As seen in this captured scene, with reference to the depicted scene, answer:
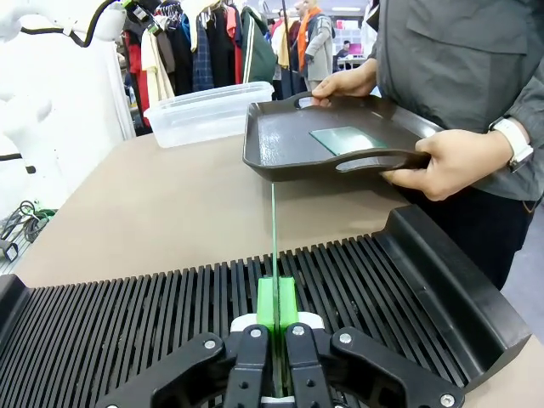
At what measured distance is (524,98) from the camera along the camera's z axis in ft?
0.852

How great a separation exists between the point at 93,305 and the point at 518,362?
0.375 m

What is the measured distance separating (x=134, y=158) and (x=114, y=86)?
1.563m

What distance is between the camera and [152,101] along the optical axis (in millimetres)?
1824

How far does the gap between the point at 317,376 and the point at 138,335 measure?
0.189 m

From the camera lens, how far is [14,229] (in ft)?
2.285

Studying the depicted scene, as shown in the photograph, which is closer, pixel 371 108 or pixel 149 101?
pixel 371 108

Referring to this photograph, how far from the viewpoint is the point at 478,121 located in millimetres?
352

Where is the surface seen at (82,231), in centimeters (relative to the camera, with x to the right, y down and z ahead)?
(-30.1, 3.2, 42.2)

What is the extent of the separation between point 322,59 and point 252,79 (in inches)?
63.94

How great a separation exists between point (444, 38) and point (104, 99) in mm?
1981

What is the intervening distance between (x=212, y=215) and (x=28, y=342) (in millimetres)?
283

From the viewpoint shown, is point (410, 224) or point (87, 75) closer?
point (410, 224)

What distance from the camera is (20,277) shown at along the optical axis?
1.064 feet

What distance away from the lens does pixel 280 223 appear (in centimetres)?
37.4

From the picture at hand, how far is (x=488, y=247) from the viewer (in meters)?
0.397

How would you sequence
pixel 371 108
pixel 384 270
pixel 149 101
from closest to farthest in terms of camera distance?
pixel 384 270, pixel 371 108, pixel 149 101

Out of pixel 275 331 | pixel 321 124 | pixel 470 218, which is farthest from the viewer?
pixel 321 124

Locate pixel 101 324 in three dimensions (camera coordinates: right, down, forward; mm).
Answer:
(-151, 99, 228)

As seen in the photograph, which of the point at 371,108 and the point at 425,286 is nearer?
the point at 425,286

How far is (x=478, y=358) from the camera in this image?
0.156m

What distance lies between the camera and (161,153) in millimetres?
713

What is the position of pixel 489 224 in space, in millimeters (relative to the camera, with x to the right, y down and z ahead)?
(327, 20, 383)
